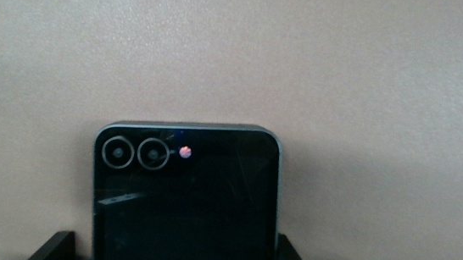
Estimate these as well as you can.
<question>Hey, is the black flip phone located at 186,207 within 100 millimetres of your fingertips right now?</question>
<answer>Yes</answer>
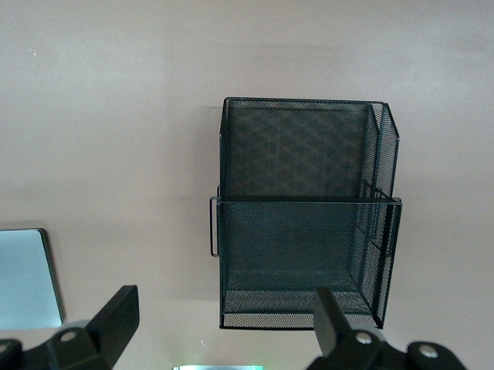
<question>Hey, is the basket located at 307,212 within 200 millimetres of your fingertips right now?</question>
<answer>No</answer>
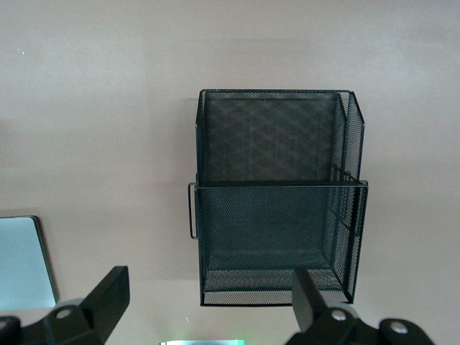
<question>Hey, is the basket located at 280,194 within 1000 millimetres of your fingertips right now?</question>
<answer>Yes</answer>
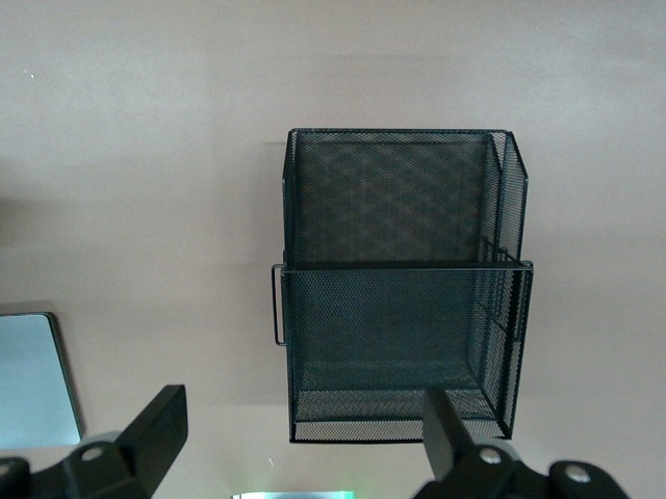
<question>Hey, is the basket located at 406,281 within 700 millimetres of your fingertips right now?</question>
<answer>Yes</answer>
